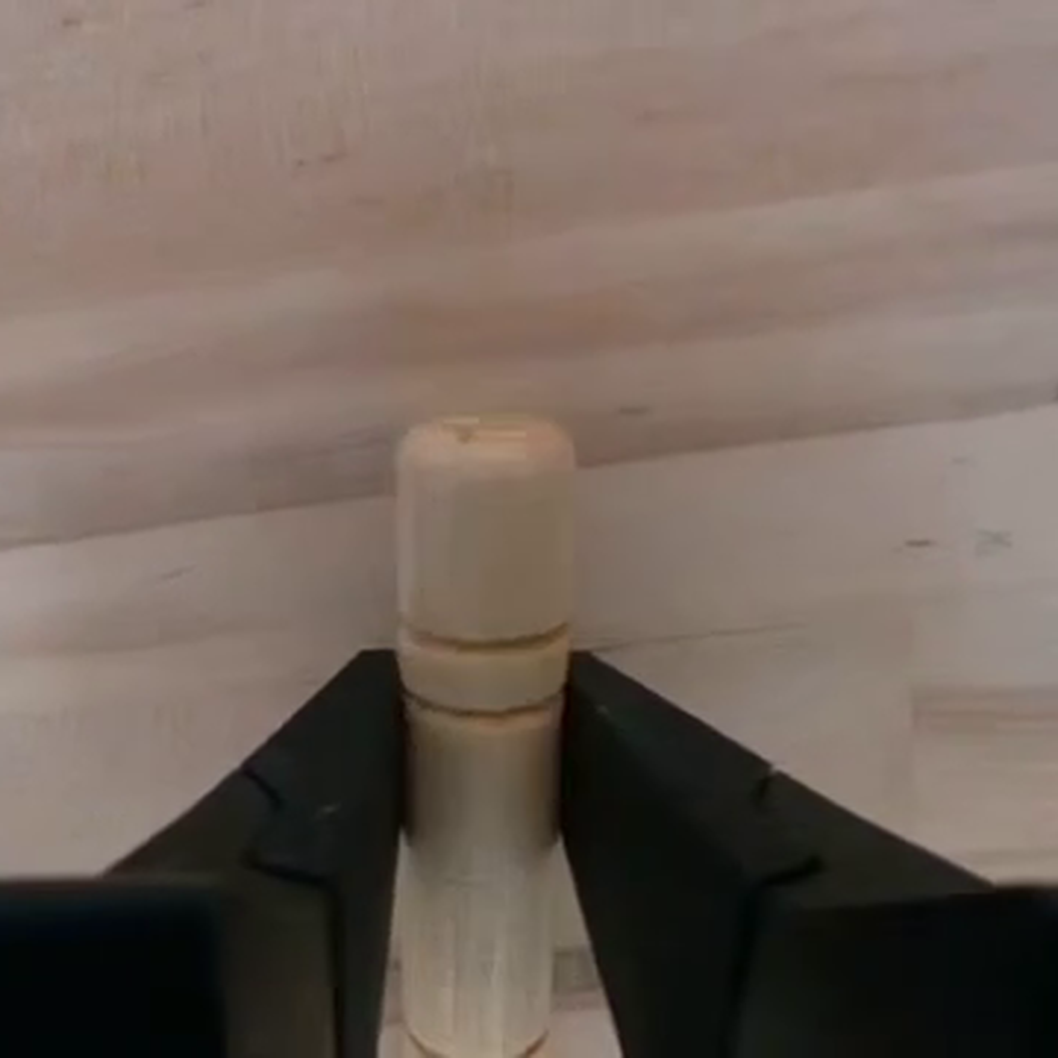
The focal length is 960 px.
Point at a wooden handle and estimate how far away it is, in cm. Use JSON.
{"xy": [486, 468], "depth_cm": 8.3}
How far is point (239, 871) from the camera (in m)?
0.061
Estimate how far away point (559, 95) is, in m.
0.090
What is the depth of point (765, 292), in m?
0.094
